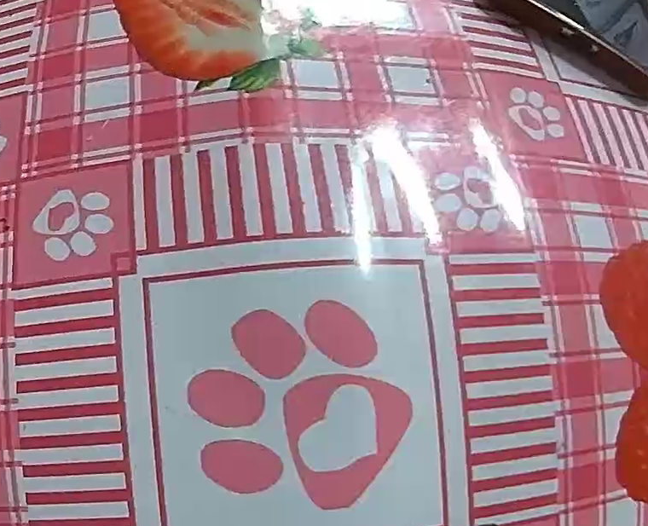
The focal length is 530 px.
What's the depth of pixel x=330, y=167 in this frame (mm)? Approximately 125 millimetres
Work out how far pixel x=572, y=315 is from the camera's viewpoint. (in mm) Approximately 126 millimetres
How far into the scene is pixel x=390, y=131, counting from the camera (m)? Approximately 0.132 metres
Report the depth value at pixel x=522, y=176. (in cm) Approximately 13.6 centimetres
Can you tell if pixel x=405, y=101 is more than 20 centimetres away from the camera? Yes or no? No
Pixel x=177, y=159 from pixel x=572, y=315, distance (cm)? Approximately 10.5 centimetres
